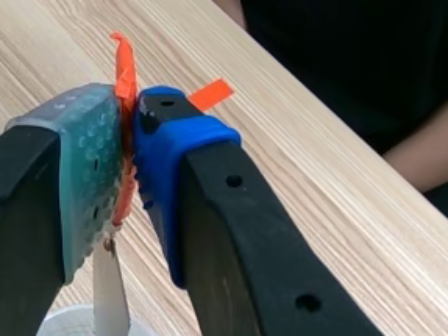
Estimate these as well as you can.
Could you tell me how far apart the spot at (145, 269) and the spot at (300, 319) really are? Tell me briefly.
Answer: approx 0.396 metres
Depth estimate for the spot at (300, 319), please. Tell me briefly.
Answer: 0.067 metres, roughly.
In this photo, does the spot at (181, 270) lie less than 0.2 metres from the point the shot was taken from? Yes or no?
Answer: yes
